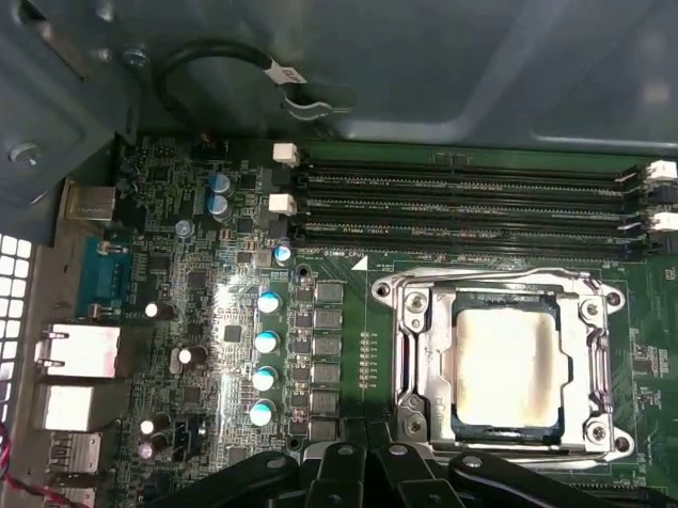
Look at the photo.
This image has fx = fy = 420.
### Now determine: the surface at (565, 337) or the surface at (466, 471), which is farther from the camera? Answer in JSON.
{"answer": "surface at (565, 337)"}

### How far away from the viewer does the surface at (130, 300) sit? I need it in inches. A rough figure will do. Answer in JSON.
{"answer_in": 7}

### How far is the surface at (619, 43) away from the surface at (565, 337)? I need it in inches. A rough figure will do. Answer in JSON.
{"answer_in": 4}

